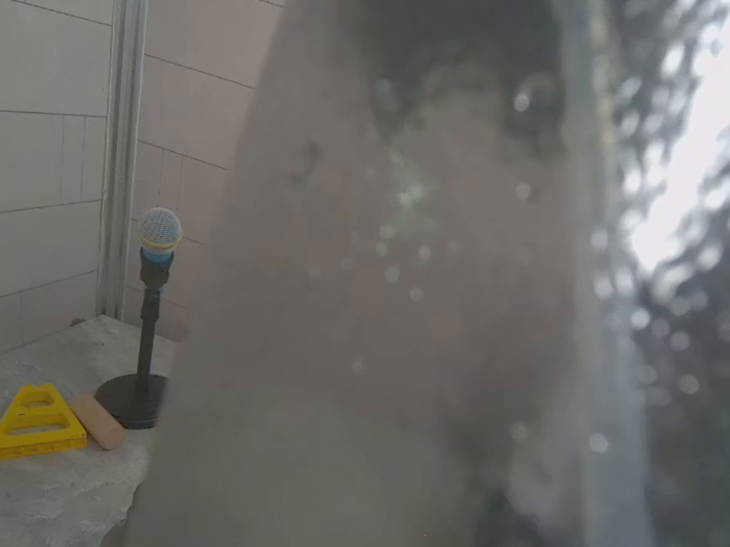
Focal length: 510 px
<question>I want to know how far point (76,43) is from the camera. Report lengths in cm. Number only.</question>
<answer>80.9</answer>
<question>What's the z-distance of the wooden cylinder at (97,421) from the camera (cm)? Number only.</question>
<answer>70.5</answer>
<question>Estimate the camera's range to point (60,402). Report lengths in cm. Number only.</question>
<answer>72.6</answer>
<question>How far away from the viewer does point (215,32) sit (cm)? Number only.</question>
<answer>84.4</answer>
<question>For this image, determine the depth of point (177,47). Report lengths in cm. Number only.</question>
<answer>86.8</answer>
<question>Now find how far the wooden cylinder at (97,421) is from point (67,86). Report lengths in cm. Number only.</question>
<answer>45.3</answer>
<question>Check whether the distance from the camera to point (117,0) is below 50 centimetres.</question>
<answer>no</answer>
